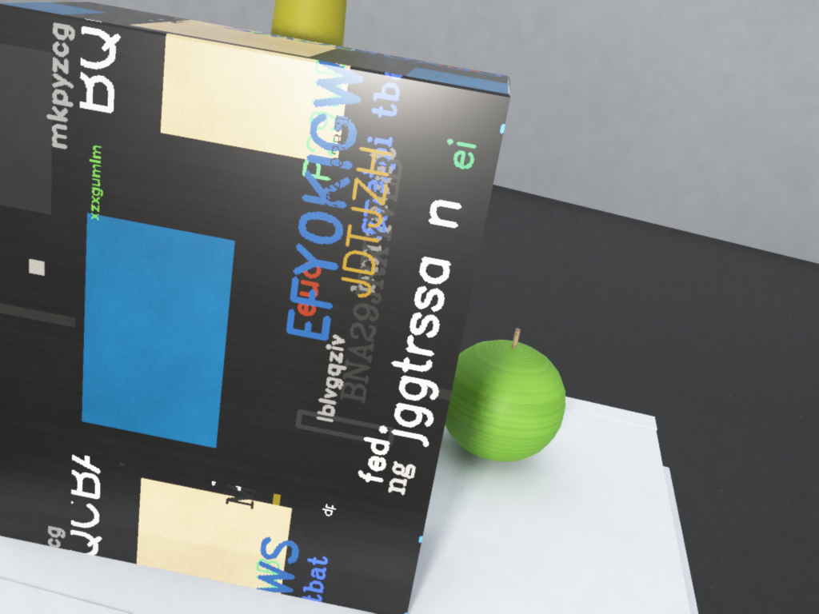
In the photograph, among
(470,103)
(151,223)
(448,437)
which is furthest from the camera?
(448,437)

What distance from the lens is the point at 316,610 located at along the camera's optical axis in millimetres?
313

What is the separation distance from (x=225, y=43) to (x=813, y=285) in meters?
3.315

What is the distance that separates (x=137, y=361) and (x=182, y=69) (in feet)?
0.327

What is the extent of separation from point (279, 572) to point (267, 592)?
0.011 m

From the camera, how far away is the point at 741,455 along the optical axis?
179.4 cm

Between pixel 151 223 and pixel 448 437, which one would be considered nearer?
pixel 151 223

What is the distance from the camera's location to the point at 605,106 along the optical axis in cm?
365.7

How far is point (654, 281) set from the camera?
9.499ft

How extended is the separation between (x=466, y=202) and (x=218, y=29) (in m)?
0.108

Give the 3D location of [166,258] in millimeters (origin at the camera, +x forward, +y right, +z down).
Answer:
(276, -79, -16)

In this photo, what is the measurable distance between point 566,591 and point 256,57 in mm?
239

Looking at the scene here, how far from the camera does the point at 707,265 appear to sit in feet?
10.519

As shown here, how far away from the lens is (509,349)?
0.420 m

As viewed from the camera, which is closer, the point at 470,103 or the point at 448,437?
the point at 470,103

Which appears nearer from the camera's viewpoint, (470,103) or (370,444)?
(470,103)

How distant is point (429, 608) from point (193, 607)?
0.088m

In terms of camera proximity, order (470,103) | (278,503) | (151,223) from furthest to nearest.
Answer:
(278,503)
(151,223)
(470,103)

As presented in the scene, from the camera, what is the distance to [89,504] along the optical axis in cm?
31.3

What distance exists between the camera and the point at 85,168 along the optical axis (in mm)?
268

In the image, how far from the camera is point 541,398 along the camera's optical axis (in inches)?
16.02

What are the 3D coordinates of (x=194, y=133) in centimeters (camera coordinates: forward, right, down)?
(26.1, -6.6, -5.3)

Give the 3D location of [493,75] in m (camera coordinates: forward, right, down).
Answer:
(0.296, 0.029, -0.081)
